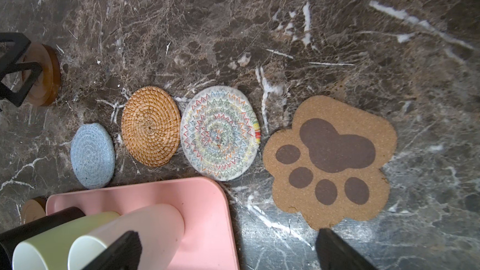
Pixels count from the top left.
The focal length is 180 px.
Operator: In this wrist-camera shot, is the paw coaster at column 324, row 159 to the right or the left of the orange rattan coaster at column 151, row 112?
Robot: right
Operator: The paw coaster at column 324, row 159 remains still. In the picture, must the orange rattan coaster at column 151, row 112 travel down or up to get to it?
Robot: down
